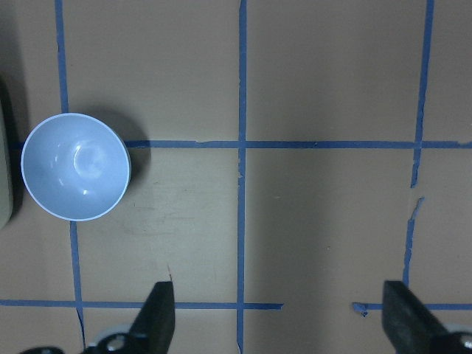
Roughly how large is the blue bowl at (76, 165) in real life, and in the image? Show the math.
Physical span ≈ 13.5 cm
Edge pixels: (36, 127), (114, 206)
Span in the image = sqrt((114 - 36)^2 + (206 - 127)^2) = 111 px
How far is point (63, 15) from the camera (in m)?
0.447
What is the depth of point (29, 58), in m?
0.457
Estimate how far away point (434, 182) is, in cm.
47.4
